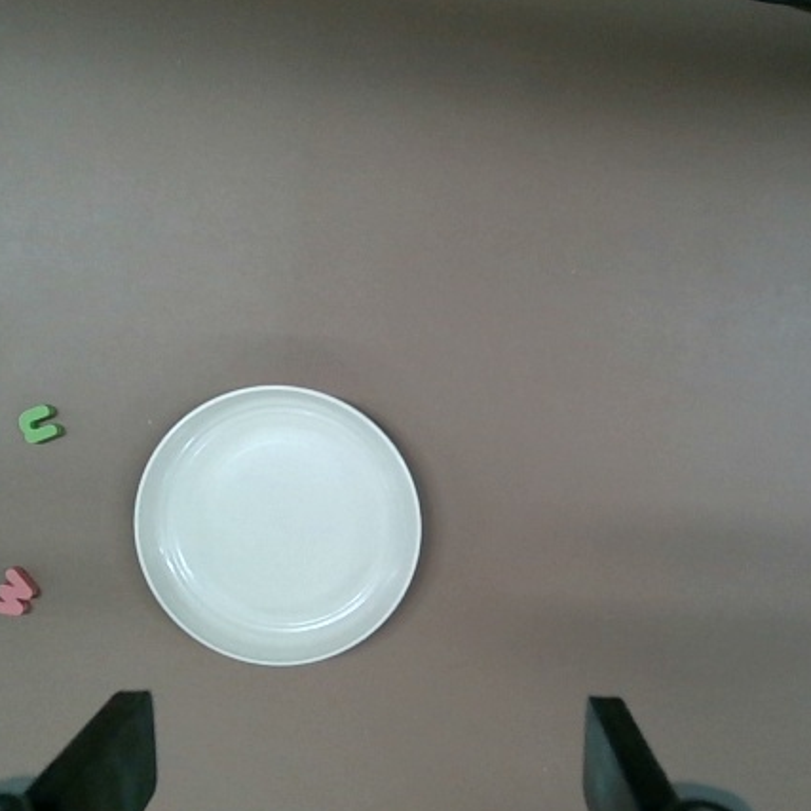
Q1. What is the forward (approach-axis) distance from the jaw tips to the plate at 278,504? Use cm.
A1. about 36.5 centimetres

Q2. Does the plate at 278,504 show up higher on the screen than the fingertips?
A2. yes

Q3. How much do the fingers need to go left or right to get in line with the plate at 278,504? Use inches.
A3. left 3.6 inches

